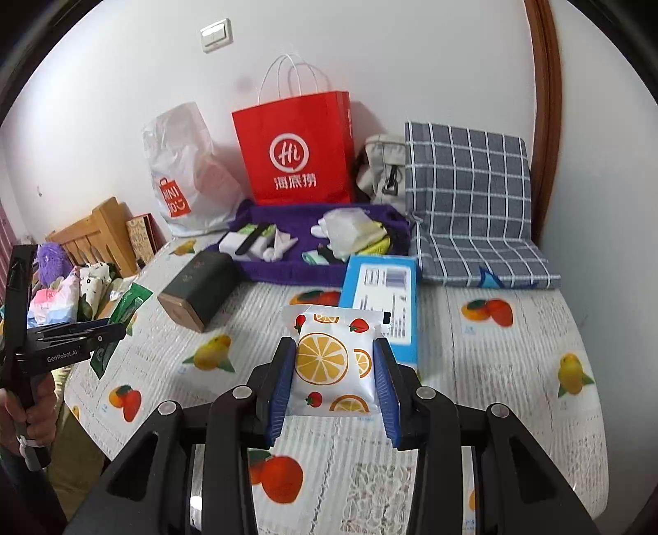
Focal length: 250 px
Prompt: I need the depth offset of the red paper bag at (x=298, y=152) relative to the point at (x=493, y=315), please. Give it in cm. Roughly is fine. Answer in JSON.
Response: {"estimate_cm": 16}

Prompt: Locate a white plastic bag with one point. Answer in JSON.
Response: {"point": [185, 177]}

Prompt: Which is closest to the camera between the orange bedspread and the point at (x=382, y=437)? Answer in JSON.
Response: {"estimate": null}

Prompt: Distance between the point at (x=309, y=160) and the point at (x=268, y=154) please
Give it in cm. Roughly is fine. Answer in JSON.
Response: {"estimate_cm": 9}

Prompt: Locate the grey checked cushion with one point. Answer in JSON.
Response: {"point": [469, 197]}

